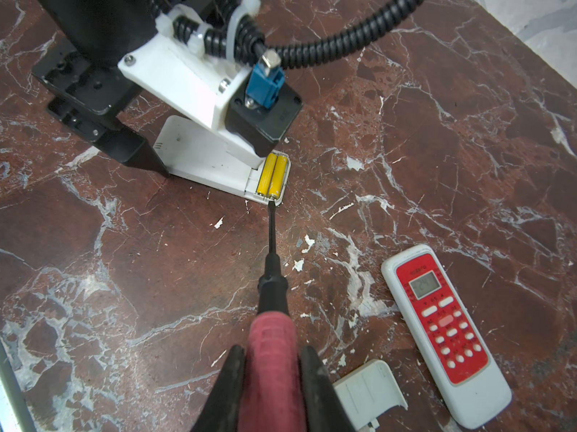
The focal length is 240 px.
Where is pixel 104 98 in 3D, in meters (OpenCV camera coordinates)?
(-0.104, -0.062, 0.129)

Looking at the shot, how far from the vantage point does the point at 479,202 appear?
0.960 feet

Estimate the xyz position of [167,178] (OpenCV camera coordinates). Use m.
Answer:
(-0.118, -0.035, 0.230)

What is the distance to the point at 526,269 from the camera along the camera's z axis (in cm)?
27.7

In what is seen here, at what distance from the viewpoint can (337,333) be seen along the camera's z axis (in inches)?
8.55

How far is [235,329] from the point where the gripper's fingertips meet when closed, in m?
0.12

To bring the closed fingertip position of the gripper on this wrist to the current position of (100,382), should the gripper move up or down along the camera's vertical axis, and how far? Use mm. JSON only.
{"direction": "down", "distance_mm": 66}

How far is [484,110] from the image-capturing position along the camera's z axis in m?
0.34

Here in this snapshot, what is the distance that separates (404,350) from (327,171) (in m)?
0.17

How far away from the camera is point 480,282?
26.1cm

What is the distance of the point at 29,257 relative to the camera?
7.31 inches

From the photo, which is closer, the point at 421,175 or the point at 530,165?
the point at 421,175

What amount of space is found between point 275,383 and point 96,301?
188mm

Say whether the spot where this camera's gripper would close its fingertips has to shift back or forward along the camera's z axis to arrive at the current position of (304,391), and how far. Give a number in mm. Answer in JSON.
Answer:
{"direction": "back", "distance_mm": 19}

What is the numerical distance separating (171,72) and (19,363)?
225mm

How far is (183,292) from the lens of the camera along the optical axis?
202 millimetres

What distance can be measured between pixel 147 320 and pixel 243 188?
5.19 inches

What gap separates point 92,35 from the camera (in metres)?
0.12

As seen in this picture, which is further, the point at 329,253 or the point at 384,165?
the point at 384,165

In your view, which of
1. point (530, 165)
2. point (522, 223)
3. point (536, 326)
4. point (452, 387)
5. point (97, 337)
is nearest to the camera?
point (97, 337)

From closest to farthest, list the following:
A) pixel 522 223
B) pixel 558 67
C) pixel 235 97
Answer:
pixel 235 97 < pixel 522 223 < pixel 558 67

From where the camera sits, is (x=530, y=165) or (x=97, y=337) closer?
(x=97, y=337)

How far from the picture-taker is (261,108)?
13.4cm

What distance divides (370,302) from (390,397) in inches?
2.77

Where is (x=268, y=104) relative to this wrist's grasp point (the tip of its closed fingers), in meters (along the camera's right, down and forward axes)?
(-0.003, -0.108, 0.038)

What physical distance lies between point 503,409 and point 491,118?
0.31 meters

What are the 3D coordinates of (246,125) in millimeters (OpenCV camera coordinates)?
(-23, -46, 132)
